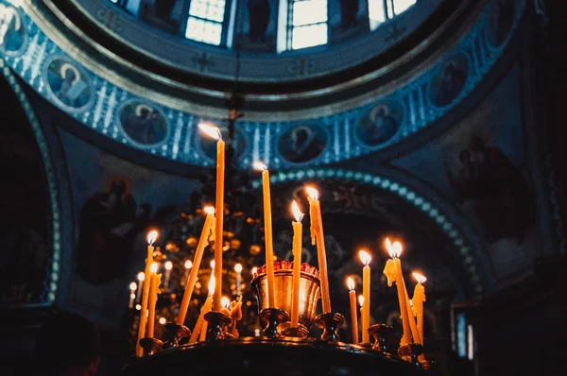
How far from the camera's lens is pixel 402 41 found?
9859 mm

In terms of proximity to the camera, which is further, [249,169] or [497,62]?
[249,169]

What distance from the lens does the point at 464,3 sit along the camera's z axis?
8.88 metres

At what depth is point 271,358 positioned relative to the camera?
1.61 metres

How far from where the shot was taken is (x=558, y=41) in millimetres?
6035

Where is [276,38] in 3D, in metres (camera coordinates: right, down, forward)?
(-0.14, -2.99, 11.75)

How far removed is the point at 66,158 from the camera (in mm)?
9391

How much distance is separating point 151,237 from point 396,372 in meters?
1.57

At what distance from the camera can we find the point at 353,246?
32.5 feet

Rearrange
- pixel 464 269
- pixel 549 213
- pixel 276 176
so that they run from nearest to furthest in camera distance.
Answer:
1. pixel 549 213
2. pixel 464 269
3. pixel 276 176

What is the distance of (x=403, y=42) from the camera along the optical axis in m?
9.84

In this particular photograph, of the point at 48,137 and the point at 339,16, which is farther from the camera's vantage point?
the point at 339,16

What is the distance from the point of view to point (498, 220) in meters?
8.17

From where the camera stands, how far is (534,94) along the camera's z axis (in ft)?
24.7

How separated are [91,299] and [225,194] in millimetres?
4067

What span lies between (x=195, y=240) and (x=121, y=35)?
17.9 ft

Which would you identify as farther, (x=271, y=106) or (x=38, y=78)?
(x=271, y=106)

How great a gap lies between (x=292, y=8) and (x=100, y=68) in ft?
14.1

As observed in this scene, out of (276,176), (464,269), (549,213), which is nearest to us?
(549,213)

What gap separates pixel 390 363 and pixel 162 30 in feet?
34.2

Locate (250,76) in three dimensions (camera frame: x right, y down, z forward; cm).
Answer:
(-62, -212, 1117)

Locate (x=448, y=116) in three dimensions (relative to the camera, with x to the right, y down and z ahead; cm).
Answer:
(253, -109, 902)

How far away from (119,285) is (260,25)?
19.0ft
